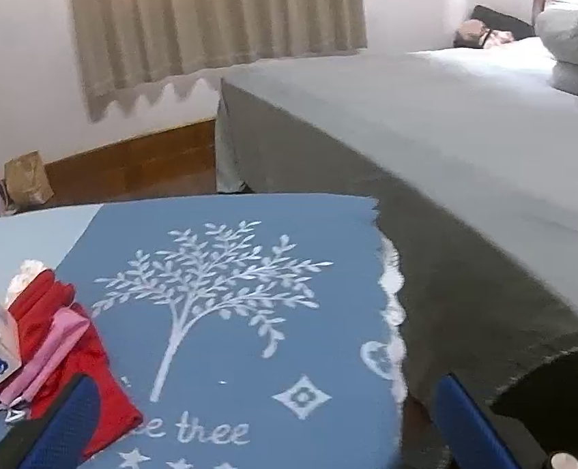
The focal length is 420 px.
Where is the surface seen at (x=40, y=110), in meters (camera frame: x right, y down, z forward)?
(-1.257, -0.659, 1.801)

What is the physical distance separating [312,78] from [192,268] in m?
1.070

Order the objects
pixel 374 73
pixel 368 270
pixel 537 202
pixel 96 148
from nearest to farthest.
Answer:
1. pixel 368 270
2. pixel 537 202
3. pixel 374 73
4. pixel 96 148

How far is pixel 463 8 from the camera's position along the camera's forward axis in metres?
2.440

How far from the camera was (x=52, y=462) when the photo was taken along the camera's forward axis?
2.90 inches

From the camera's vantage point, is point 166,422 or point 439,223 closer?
point 166,422

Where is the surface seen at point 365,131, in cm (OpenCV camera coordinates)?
(15.8, -21.4, 83.7)

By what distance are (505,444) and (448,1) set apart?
3.019m

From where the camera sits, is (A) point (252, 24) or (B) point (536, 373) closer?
(B) point (536, 373)

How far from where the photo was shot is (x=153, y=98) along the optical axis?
2022 millimetres

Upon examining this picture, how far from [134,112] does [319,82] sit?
3.947 ft

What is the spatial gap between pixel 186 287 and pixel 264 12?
78.84 inches

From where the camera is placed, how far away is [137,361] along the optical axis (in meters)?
0.276

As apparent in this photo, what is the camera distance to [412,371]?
2.404 feet

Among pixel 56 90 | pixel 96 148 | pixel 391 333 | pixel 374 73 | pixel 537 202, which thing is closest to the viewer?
pixel 391 333

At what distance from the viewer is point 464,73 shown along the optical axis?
134.7cm

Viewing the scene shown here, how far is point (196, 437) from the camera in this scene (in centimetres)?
22.0

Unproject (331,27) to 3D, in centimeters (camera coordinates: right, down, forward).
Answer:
(24.6, -115.0, 210.9)

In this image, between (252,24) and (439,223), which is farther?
(252,24)

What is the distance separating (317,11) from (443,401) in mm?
2312

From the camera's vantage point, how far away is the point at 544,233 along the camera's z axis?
1.514ft

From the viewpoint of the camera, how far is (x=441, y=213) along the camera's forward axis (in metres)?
0.580

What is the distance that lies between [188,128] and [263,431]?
6.902 feet
